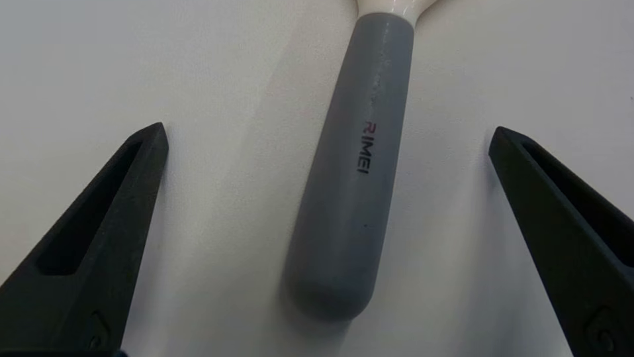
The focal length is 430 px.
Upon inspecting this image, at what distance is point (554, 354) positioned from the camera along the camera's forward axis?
13.1 cm

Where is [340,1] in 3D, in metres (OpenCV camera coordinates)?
(0.008, -0.058, 0.137)

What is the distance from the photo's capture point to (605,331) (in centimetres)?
7.9

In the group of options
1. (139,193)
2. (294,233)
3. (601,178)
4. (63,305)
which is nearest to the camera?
(63,305)

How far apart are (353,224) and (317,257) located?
1.2cm

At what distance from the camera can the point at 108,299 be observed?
79 millimetres

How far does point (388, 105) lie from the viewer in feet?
0.386

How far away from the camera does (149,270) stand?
0.122m

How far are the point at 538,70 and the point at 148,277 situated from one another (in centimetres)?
13.8

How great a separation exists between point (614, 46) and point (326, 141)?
108 millimetres

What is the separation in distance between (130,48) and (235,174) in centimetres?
5.1

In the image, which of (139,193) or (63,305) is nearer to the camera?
(63,305)

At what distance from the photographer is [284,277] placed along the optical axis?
11.7 cm

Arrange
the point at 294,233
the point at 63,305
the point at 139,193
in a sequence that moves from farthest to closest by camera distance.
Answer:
1. the point at 294,233
2. the point at 139,193
3. the point at 63,305

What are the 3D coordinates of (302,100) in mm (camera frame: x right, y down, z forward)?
(-5, -24, 132)

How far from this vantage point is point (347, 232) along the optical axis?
0.357 feet

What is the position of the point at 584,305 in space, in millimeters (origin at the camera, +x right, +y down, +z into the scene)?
(52, 24, 84)

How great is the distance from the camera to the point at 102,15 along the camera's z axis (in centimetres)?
12.9

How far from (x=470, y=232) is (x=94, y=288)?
0.340ft

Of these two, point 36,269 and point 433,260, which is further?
point 433,260

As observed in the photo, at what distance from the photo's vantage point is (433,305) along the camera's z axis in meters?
0.129

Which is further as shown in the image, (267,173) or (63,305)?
(267,173)

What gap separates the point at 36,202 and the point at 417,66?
123mm
